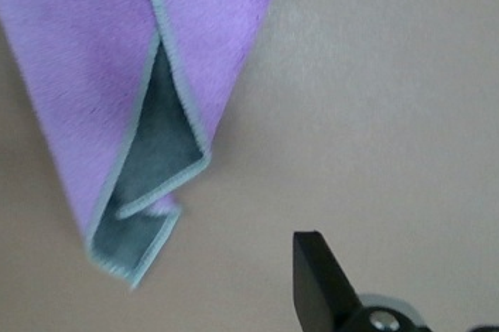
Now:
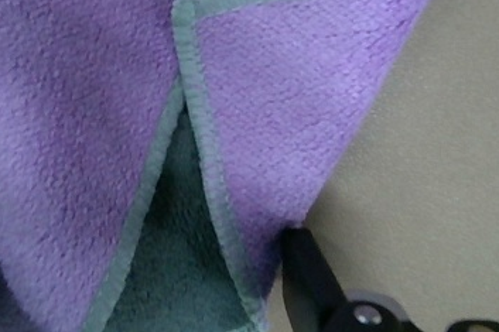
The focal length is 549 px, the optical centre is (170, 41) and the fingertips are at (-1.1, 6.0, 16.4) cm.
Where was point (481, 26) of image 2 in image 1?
out of view
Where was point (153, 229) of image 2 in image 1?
[149, 107]
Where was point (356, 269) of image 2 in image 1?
[260, 129]
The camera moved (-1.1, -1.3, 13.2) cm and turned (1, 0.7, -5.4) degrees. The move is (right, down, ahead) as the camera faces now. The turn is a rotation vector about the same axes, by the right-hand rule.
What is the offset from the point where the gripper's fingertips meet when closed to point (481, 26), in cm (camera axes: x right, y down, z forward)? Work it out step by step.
Match in image 1: out of view, so can't triangulate
Estimated depth ≈ 14.7 cm
Right of the camera = (x - centre x) * depth / focal length = (481 - 170) * 14.7 / 549 = 8.3 cm
Down from the camera = (y - centre y) * depth / focal length = (26 - 41) * 14.7 / 549 = -0.4 cm
From the fingertips = (right, down, depth) - fingertips = (8.3, -0.4, 14.7) - (-1.1, 6.0, 16.4) = (9.4, -6.4, -1.7) cm
Between the fingers? no
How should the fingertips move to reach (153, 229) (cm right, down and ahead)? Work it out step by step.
Match in image 1: (149, 107)
Lens distortion: small
With the camera's turn undone = (149, 107) rotated by (-1, -0.7, 5.4) degrees = (136, 114)
Shift in y = 114 - 229 = -115 px
Pixels from centre = 114 - 41 = 73 px
Depth = (focal length * move down - pixels from centre * move ahead) / shift = (549 * (-1.3) - 73 * 13.2) / (-115) = (-713.7 - 963.6) / (-115) = -1677.3 / (-115) = 14.6 cm
Right of the camera = (x - centre x) * depth / focal length = (153 - 170) * 14.6 / 549 = -0.5 cm
Down from the camera = (y - centre y) * depth / focal length = (229 - 41) * 14.6 / 549 = 5.0 cm
From the fingertips = (right, down, depth) - fingertips = (-0.5, 5.0, 14.6) - (-1.1, 6.0, 16.4) = (0.6, -1.0, -1.8) cm
Between the fingers? maybe
